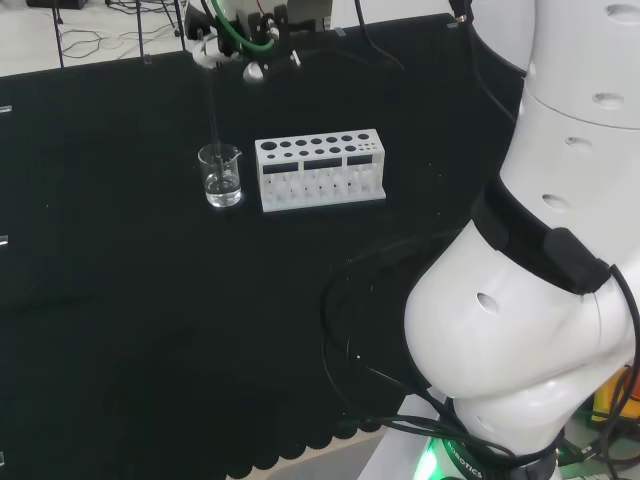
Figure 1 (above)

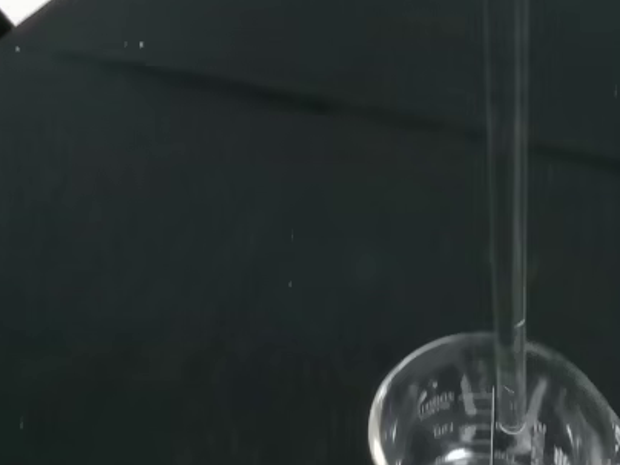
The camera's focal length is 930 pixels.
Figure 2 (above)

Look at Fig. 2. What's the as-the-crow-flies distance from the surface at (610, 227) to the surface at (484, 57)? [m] 0.160 m
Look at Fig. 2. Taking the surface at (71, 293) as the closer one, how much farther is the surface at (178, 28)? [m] 0.167 m
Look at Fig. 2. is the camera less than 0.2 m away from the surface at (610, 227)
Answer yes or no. no
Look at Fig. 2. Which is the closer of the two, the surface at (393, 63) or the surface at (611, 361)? the surface at (611, 361)
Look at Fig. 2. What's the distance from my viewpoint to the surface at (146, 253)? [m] 0.466 m
